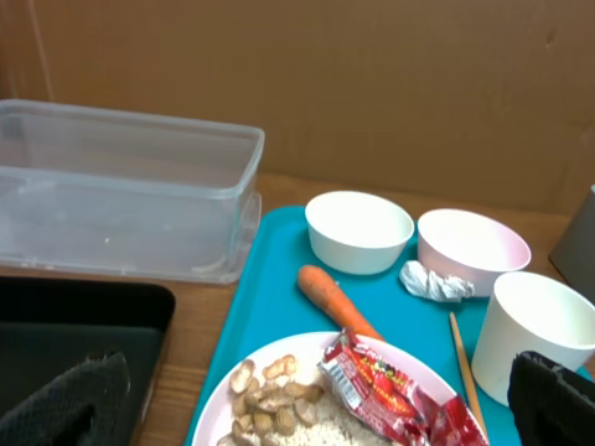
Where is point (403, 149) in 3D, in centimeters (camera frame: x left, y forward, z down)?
(-15.9, 59.3, -11.0)

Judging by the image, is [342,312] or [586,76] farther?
[586,76]

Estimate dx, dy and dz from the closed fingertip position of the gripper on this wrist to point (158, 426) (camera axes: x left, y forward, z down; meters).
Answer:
(0.097, 0.178, 0.103)

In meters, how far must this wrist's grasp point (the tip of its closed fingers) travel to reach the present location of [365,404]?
0.195

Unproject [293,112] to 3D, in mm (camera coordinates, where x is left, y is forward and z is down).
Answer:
(6, 586, -161)

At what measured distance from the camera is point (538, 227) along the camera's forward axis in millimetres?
571

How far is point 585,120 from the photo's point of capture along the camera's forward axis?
53.8 cm

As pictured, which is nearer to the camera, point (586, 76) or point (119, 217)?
point (119, 217)

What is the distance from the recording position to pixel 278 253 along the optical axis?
0.447 meters

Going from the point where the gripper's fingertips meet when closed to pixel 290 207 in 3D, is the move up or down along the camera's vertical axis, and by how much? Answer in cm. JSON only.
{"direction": "up", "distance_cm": 5.3}

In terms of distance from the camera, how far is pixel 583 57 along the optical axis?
49.9cm

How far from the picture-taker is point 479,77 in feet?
1.730

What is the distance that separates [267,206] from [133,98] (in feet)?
0.869

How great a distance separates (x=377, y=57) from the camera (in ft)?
1.745

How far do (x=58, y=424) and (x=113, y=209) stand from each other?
0.315 metres

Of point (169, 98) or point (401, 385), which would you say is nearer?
point (401, 385)

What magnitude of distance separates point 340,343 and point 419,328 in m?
0.110

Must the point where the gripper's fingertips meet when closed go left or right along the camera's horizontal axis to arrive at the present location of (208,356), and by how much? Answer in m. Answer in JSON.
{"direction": "left", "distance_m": 0.075}

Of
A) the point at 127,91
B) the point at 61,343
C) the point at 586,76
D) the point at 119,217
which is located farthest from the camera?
the point at 127,91

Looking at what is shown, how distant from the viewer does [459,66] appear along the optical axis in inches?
20.61

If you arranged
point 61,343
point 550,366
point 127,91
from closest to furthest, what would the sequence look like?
point 550,366, point 61,343, point 127,91

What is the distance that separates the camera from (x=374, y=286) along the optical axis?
411mm

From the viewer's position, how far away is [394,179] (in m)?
0.619

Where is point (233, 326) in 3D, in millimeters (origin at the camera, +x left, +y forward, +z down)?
(52, 335, 85)

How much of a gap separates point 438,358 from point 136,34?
1.805 feet

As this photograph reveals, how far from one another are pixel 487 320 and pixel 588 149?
0.424 meters

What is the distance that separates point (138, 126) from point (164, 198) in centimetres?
19.4
